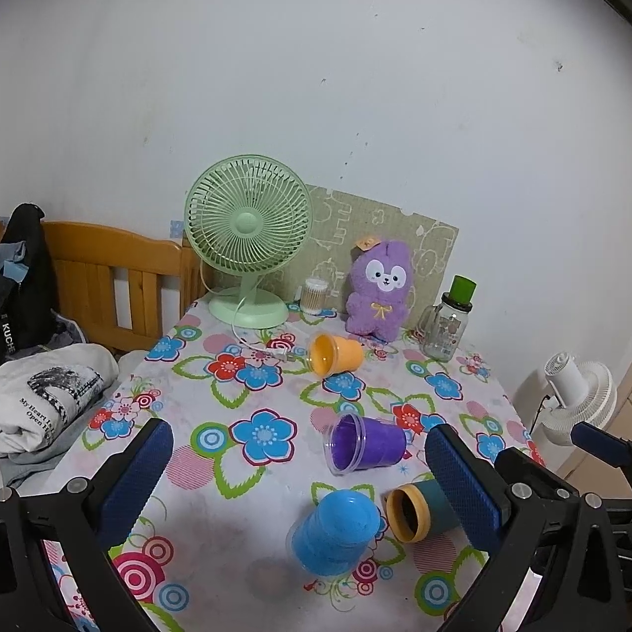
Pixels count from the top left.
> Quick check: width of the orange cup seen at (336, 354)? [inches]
2.5 inches
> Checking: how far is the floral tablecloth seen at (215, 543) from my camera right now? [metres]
0.233 metres
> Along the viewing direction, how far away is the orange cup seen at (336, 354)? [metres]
0.465 metres
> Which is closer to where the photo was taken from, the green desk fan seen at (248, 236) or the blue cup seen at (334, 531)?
the blue cup
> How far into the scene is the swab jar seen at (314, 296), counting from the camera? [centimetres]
69.2 centimetres
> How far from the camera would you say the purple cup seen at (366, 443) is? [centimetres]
30.8 centimetres
